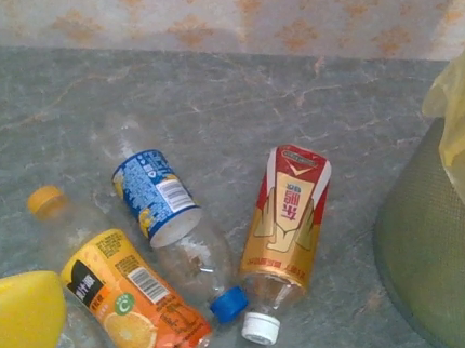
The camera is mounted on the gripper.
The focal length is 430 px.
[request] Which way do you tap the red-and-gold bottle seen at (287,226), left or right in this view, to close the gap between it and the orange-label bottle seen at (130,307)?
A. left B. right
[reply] A
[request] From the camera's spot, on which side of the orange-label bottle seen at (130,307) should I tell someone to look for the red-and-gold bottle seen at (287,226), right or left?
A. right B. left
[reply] A
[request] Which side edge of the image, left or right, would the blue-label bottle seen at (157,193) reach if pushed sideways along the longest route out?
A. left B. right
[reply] B
